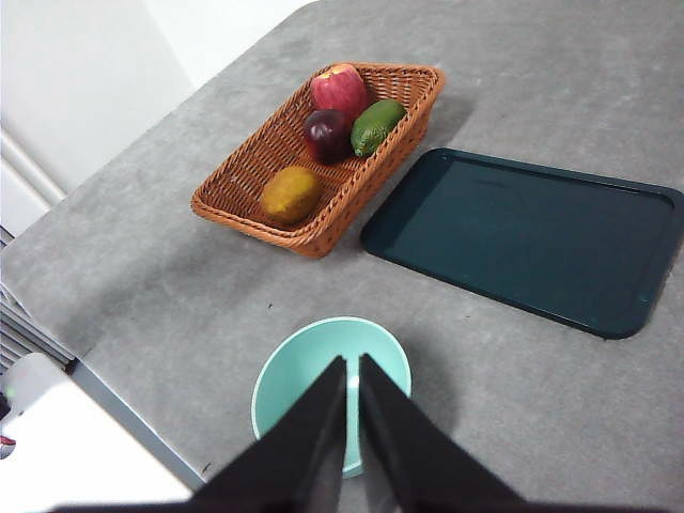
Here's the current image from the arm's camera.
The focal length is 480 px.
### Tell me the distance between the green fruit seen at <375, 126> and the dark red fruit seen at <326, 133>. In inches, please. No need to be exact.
2 in

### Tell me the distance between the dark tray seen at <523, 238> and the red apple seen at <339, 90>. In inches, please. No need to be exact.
11 in

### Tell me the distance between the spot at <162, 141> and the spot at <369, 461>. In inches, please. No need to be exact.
31 in

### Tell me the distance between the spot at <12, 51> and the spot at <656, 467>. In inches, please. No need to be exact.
57 in

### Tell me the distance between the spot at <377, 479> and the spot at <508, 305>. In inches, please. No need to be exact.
13 in

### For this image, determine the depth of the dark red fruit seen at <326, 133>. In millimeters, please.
552 mm

